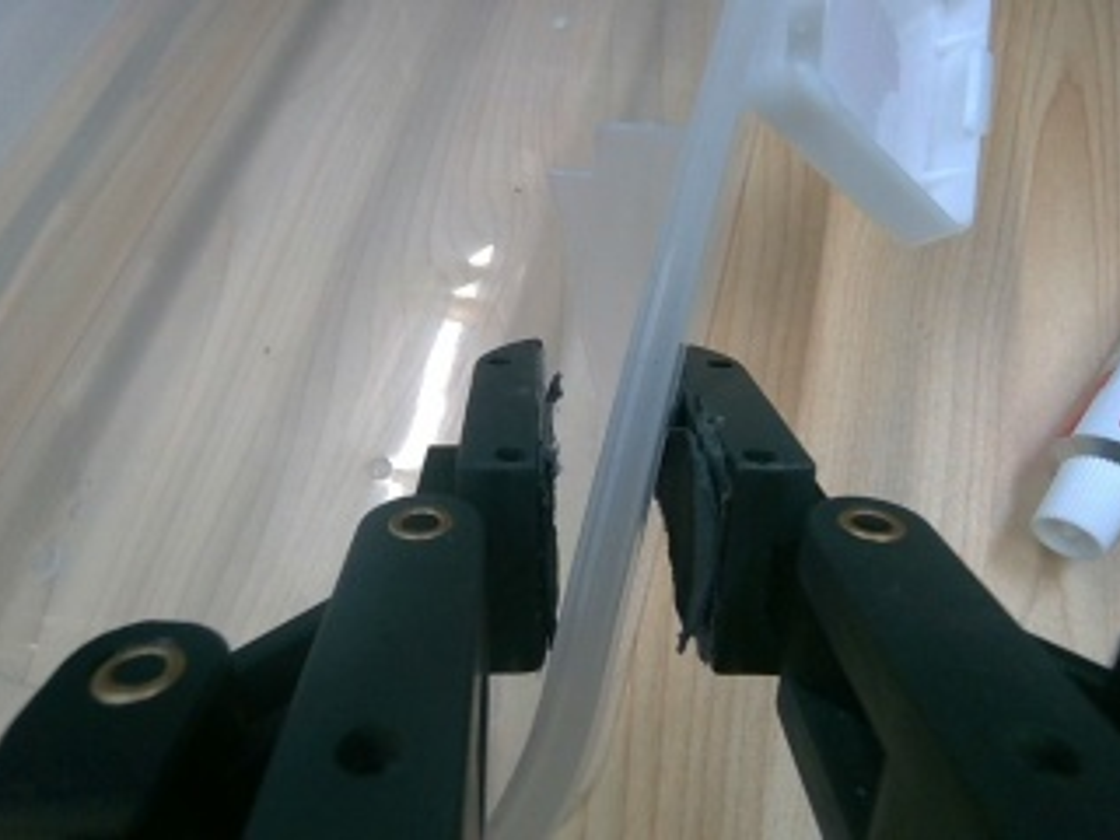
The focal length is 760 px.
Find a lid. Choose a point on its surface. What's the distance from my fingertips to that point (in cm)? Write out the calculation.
Where the fingertips would meet: at (618, 463), depth ≈ 11.2 cm
Lid: at (1097, 491), depth ≈ 14.5 cm
Forward = object depth - fingertip depth = 14.5 - 11.2 = 3.3 cm
Right of the fingertips ≈ 9.6 cm
Down from the fingertips ≈ 0.7 cm
Straight-line distance = sqrt(forward^2 + right^2 + down^2) = sqrt(3.3^2 + 9.6^2 + 0.7^2) = 10.2 cm
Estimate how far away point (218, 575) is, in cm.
18.2
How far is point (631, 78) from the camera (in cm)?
23.5
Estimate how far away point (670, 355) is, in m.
0.094
